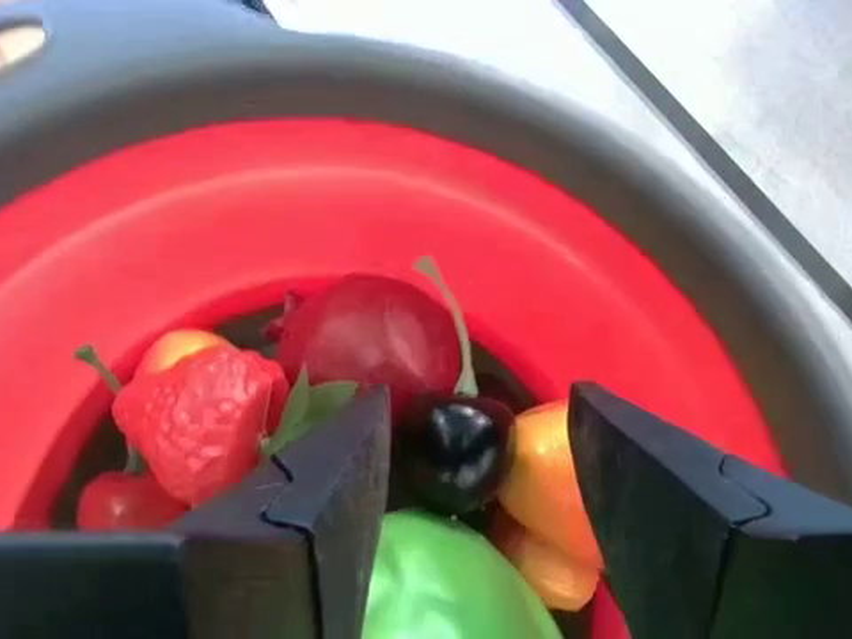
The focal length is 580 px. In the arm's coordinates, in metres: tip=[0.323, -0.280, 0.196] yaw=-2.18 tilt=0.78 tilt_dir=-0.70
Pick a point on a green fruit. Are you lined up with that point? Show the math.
Green fruit: pixel (441, 595)
Going straight down, the gripper lands at: (484, 424)
Gap right in the picture: about -0.009 m
Gap up in the picture: about -0.031 m
Picture right, in the arm's axes = (cos(yaw), sin(yaw)) = (cos(-2.18), sin(-2.18)) = (-0.572, -0.820)
Picture up, in the arm's axes = (-sin(yaw), cos(yaw)) = (0.820, -0.572)
Move = gap right * picture right + gap up * picture up = -0.009 * (-0.572, -0.820) + (-0.031) * (0.820, -0.572) = (-0.020, 0.025) m
Target = tip + move = (0.323, -0.280) + (-0.020, 0.025) = (0.303, -0.255) m
Distance to move = sqrt((-0.020)^2 + 0.025^2) = 0.032 m
Lined up (within 0.02 m)? 0.032 >= 0.02, so no
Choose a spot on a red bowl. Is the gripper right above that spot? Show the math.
Red bowl: pixel (618, 267)
Going straight down, the gripper lands at: (484, 424)
Gap right in the picture: about 0.032 m
Gap up in the picture: about 0.036 m
Picture right, in the arm's axes = (cos(yaw), sin(yaw)) = (cos(-2.18), sin(-2.18)) = (-0.572, -0.820)
Picture up, in the arm's axes = (-sin(yaw), cos(yaw)) = (0.820, -0.572)
Move = gap right * picture right + gap up * picture up = 0.032 * (-0.572, -0.820) + 0.036 * (0.820, -0.572) = (0.011, -0.047) m
Target = tip + move = (0.323, -0.280) + (0.011, -0.047) = (0.334, -0.327) m
Distance to move = sqrt(0.011^2 + (-0.047)^2) = 0.048 m
Lined up (within 0.02 m)? 0.048 >= 0.02, so no
